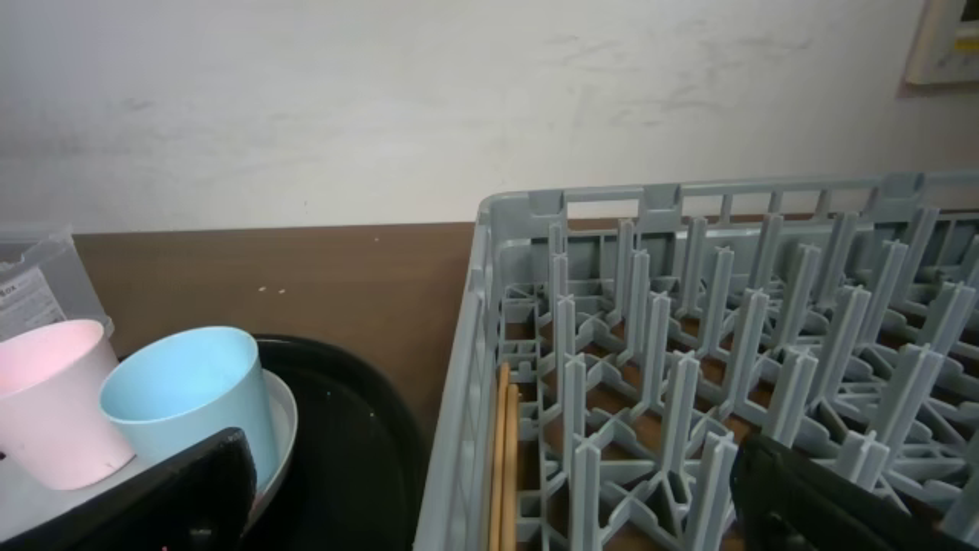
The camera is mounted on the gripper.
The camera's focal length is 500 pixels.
- Measuring the blue cup at column 185, row 389's sideways offset from the gripper along the camera's left-to-right axis, is it negative or positive?
A) negative
B) positive
- A) negative
- Would turning the camera to the right make the pink cup at column 63, row 441 drift toward the edge of the frame?
A) yes
B) no
- A) yes
- From the wrist camera's view, which side of the blue cup at column 185, row 389 faces away from the gripper: right or left?
A) right
B) left
- B) left
